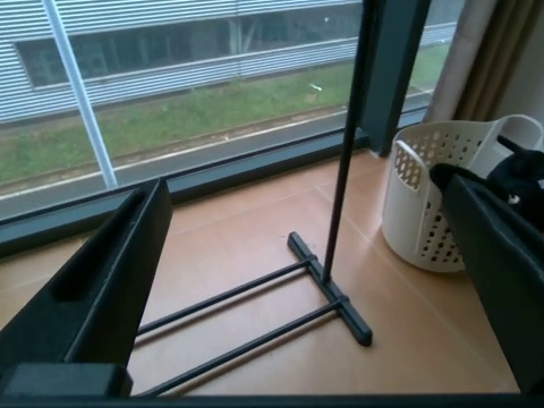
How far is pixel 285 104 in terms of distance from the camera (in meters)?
1.370

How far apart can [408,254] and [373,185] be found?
394 mm

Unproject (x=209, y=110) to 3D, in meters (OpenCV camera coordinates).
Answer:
(-0.212, -0.315, 1.246)

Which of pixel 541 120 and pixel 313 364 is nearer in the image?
pixel 313 364

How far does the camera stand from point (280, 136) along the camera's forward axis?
4.741 ft

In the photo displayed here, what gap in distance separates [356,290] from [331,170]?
1.900 feet

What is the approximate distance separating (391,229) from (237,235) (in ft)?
1.581

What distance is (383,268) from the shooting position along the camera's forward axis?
1.100m

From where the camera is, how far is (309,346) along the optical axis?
2.975ft

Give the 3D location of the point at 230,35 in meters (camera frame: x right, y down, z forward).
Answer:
(-0.127, -0.519, 1.135)

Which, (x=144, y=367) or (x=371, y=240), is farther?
(x=371, y=240)

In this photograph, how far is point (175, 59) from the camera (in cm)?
110.3

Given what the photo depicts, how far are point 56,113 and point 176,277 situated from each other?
56.7 centimetres

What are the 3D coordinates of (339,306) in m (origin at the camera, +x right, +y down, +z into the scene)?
(0.178, 0.271, 0.969)

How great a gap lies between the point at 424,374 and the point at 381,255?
1.234 feet

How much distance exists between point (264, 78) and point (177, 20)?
13.47 inches

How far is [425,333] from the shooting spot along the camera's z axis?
93.5 cm

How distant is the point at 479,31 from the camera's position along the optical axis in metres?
1.196

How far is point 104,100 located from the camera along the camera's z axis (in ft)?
3.537

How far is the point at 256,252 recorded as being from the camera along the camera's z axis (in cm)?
114.1
